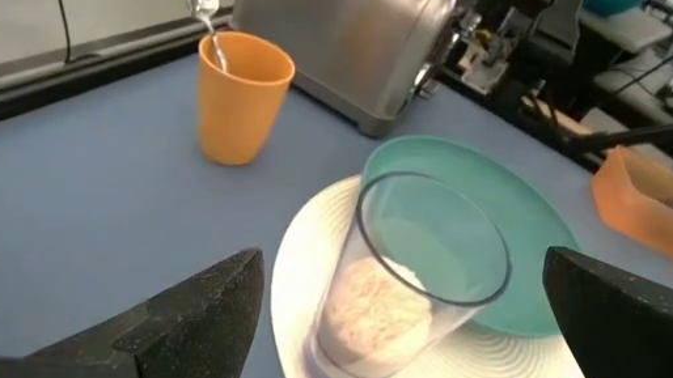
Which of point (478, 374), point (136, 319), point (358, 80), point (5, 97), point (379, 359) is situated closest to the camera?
point (136, 319)

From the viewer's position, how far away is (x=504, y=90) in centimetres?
70.0

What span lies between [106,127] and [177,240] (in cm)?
14.2

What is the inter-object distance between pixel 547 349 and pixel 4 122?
0.51 m

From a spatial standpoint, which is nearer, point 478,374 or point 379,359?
point 379,359

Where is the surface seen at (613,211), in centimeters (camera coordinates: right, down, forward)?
(38.6, 3.1, 56.5)

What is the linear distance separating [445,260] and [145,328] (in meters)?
0.22

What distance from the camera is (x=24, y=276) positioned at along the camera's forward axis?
28.2cm

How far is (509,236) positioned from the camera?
1.539 feet

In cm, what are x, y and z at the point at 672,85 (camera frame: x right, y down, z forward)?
(76.0, -23.5, 91.0)

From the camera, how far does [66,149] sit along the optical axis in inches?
14.46

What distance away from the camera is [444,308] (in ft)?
0.60

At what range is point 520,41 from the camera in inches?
25.51

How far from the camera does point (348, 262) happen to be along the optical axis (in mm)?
209

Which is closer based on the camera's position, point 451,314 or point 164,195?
point 451,314

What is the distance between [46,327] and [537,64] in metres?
0.70

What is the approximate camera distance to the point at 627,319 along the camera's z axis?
7.2 cm

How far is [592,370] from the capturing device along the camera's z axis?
0.274 ft

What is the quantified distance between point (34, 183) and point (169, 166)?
3.90 inches

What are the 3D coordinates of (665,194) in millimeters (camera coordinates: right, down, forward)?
(518, 8, 631)

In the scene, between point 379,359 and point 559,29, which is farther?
point 559,29

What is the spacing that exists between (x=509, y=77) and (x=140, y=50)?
548 millimetres

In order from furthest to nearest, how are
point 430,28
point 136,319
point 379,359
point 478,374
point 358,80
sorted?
point 358,80, point 430,28, point 478,374, point 379,359, point 136,319
